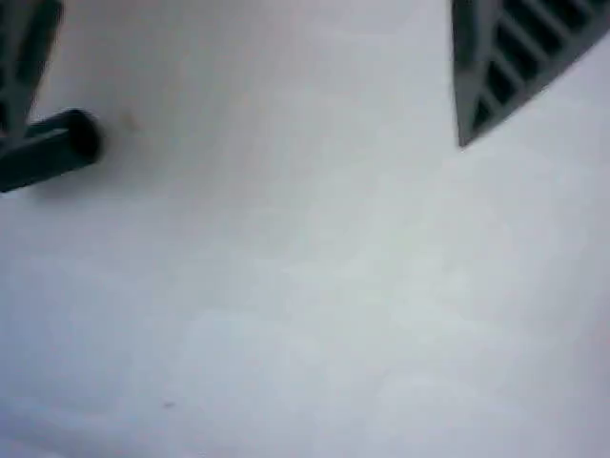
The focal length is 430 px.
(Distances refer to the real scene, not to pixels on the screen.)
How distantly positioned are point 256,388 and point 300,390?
0.023 meters

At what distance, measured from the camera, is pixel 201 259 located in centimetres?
22.6

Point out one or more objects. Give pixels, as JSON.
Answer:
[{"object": "dark cylinder", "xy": [47, 152]}]

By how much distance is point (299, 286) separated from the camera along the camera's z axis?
0.756 ft

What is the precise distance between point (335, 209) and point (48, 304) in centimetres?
15.4

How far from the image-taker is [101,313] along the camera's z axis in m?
0.220

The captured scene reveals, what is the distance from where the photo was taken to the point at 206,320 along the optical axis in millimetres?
225

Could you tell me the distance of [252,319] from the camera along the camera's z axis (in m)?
0.227

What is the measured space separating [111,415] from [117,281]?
0.216 ft

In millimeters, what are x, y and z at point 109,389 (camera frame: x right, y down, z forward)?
(-92, 83, 217)

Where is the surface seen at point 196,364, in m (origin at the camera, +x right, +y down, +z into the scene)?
(-0.051, 0.073, 0.225)

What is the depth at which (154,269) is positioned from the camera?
0.223 m

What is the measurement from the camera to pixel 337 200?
0.235 metres

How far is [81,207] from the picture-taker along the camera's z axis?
0.219m

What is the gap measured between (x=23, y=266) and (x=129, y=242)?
0.052m
